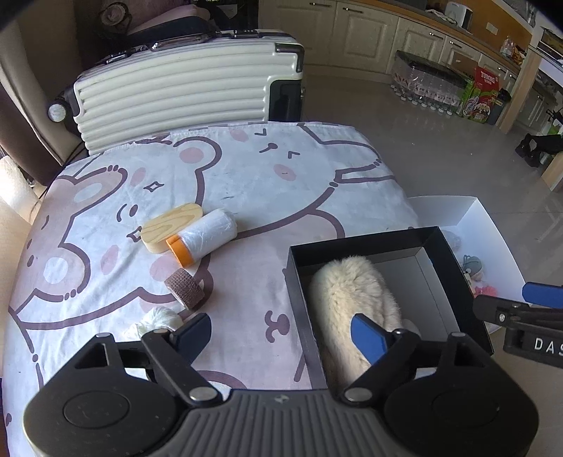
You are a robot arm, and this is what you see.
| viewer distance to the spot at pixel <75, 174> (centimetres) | 41 |
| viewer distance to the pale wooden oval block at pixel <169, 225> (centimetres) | 33 |
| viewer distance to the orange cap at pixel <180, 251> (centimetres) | 29 |
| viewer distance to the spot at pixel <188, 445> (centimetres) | 4 |
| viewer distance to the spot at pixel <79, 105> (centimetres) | 34 |
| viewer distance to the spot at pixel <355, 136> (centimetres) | 50 |
